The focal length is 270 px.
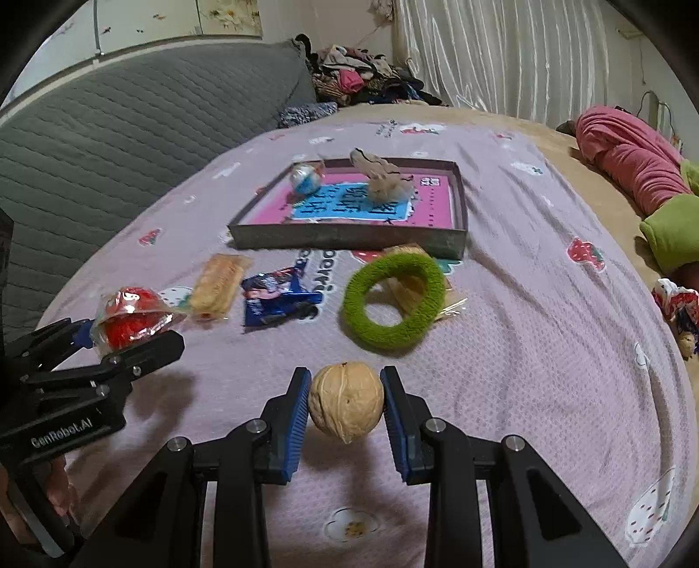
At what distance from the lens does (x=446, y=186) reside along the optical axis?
0.379 m

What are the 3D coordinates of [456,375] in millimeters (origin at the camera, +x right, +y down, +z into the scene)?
(76, 49, 171)

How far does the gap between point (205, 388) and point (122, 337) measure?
91mm

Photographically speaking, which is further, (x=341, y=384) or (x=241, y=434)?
(x=341, y=384)

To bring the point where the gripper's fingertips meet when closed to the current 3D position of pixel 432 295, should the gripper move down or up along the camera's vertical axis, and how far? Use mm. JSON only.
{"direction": "up", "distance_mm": 43}

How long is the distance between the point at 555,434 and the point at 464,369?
86 mm

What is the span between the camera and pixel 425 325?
173 mm

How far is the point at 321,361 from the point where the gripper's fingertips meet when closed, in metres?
0.067

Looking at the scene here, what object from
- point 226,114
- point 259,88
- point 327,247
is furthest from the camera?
point 259,88

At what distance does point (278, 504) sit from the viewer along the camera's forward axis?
0.407 feet

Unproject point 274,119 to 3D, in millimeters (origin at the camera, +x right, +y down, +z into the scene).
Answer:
(-360, -918, 1054)

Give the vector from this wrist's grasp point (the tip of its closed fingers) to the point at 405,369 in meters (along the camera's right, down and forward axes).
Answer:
(0.039, 0.008, 0.051)

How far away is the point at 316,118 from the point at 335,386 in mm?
1389

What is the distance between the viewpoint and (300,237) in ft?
1.027

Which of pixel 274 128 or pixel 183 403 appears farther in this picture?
pixel 274 128

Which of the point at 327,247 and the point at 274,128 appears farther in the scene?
the point at 274,128

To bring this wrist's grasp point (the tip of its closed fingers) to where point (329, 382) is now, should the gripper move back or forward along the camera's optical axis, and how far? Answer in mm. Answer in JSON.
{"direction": "back", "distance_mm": 26}

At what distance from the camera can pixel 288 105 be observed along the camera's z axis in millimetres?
1137

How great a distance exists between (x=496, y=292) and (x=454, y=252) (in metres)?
0.069

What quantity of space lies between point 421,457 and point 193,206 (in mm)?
587

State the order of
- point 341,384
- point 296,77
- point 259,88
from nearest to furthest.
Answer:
point 341,384 → point 259,88 → point 296,77

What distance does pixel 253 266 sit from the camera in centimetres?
30.8

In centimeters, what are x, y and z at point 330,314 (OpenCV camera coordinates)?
(-1.5, 0.8, 22.9)

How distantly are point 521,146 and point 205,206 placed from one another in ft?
2.650

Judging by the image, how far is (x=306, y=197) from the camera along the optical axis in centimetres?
41.1

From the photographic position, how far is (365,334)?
190mm

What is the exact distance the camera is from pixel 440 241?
0.262 m
